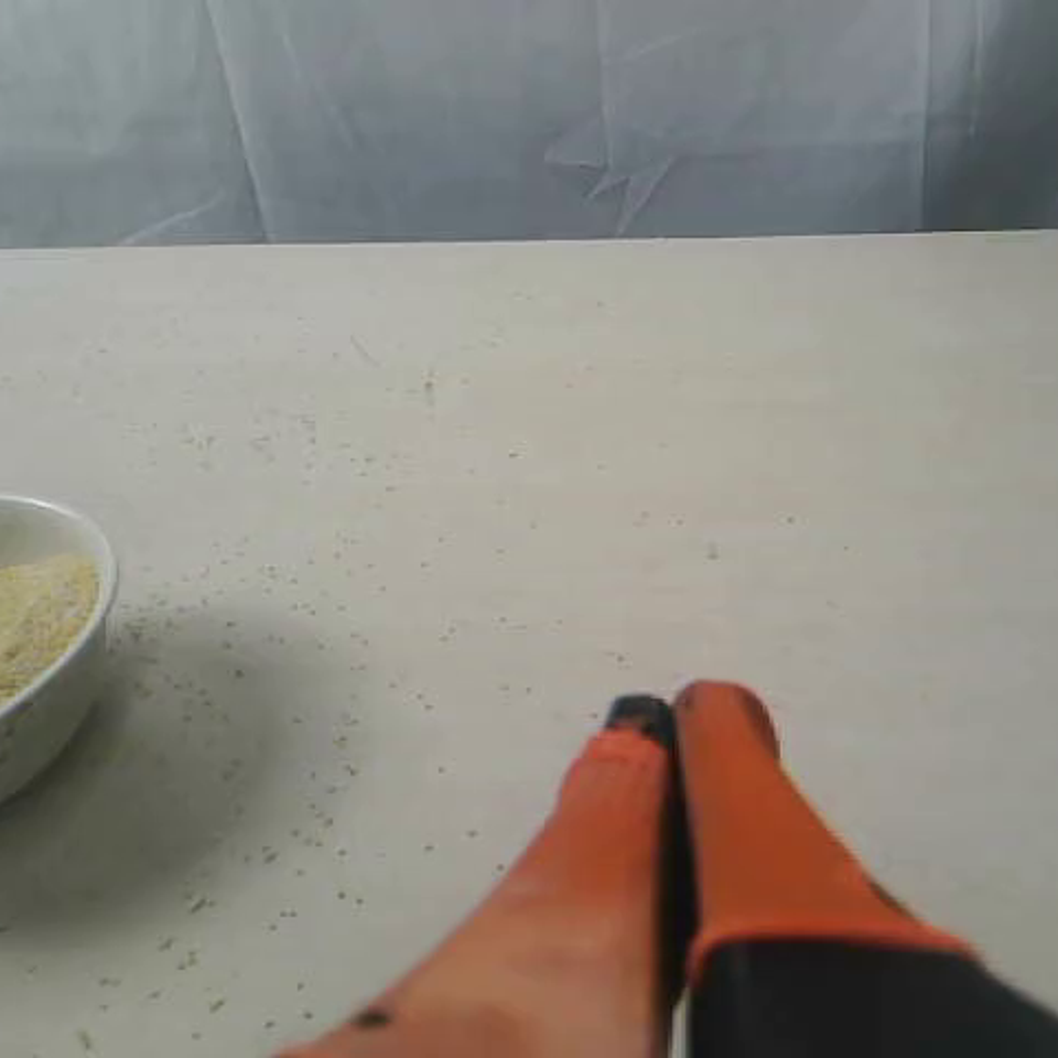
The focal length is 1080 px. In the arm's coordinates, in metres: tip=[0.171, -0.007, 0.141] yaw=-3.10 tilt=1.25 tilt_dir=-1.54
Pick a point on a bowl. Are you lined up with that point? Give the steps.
Bowl: pixel (18, 662)
Spot straight below the gripper: below the image
Offset right in the image ≈ -0.182 m
Offset up in the image ≈ 0.144 m
Image right, in the arm's axes = (cos(yaw), sin(yaw)) = (cos(-3.10), sin(-3.10)) = (-0.999, -0.042)
Image up, in the arm's axes = (-sin(yaw), cos(yaw)) = (0.042, -0.999)
Move = offset right * image right + offset up * image up = -0.182 * (-0.999, -0.042) + 0.144 * (0.042, -0.999) = (0.188, -0.136) m
Goal = tip + move = (0.171, -0.007) + (0.188, -0.136) = (0.359, -0.143) m
Length of the move = sqrt(0.188^2 + (-0.136)^2) = 0.232 m
Lined up (within 0.02 m)? 0.232 >= 0.02, so no
